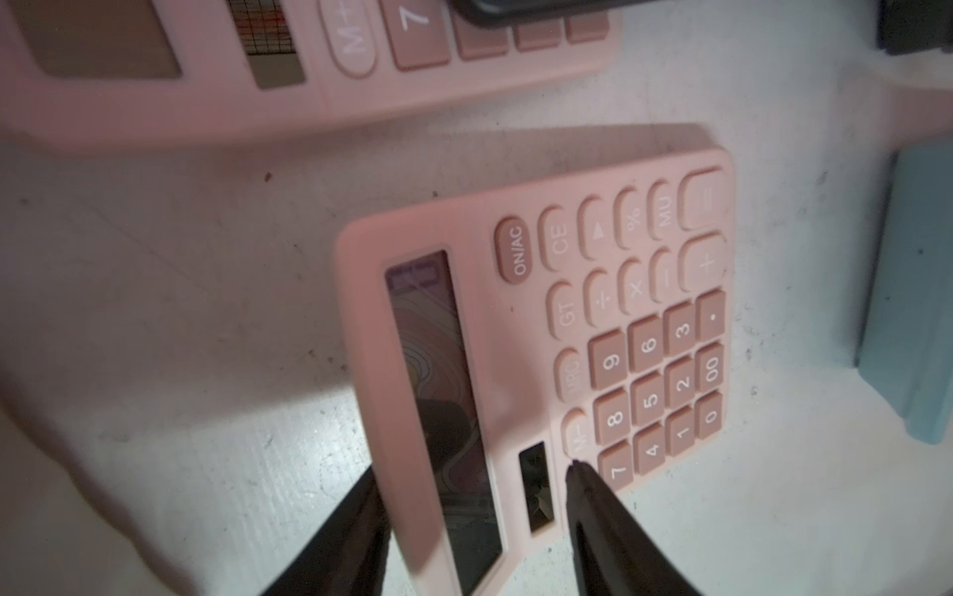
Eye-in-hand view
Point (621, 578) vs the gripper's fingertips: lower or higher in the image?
lower

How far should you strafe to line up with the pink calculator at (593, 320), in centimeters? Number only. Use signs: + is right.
3.8

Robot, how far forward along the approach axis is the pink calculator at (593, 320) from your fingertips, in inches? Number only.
1.2

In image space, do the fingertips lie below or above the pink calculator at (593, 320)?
below

